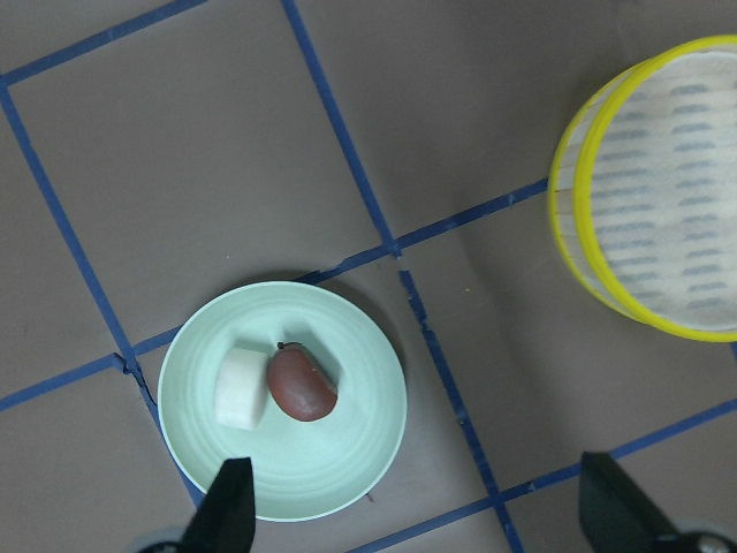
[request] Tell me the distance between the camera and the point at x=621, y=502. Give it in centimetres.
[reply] Looks like 12.3 cm.
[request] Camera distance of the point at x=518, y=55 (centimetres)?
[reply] Somewhere near 43.3 cm.
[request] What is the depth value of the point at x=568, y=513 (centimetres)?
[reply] It's roughly 47.5 cm from the lens.
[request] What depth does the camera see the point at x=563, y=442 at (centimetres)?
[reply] Close to 46.9 cm.
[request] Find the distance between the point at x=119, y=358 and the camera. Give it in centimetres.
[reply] I'd say 45.5 cm.
